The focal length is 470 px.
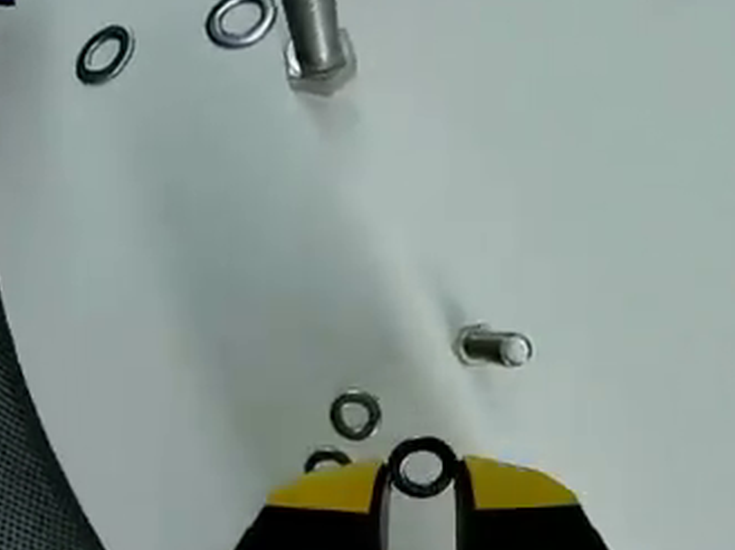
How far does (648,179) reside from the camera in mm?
185

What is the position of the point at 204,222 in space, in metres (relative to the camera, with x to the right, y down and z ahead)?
(-0.069, -0.021, 0.189)

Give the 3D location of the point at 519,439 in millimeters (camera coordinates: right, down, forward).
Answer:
(60, 66, 173)

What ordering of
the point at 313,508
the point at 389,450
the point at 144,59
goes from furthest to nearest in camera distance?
1. the point at 144,59
2. the point at 389,450
3. the point at 313,508

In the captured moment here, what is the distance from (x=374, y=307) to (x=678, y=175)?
15.6 centimetres

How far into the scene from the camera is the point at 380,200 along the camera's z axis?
187 millimetres

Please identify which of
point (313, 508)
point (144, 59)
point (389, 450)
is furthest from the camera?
point (144, 59)

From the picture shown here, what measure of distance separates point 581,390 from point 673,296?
0.201ft

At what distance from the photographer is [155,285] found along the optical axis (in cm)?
18.6

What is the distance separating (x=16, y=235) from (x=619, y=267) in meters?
0.29

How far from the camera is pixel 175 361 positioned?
0.598 ft

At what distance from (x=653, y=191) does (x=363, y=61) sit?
146 millimetres

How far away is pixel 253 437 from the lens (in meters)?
0.18

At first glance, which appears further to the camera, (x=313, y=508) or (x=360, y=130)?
(x=360, y=130)

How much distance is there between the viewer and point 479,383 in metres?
0.18

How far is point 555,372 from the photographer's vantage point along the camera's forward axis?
0.578 ft

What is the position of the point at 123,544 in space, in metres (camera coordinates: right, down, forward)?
(-0.116, 0.126, 0.172)

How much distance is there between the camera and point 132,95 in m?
0.20

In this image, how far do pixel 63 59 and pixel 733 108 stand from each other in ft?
1.24

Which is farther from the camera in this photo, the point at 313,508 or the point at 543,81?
the point at 543,81

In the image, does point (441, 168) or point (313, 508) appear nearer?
point (313, 508)

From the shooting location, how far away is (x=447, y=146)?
0.622 ft

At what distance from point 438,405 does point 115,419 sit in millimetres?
140
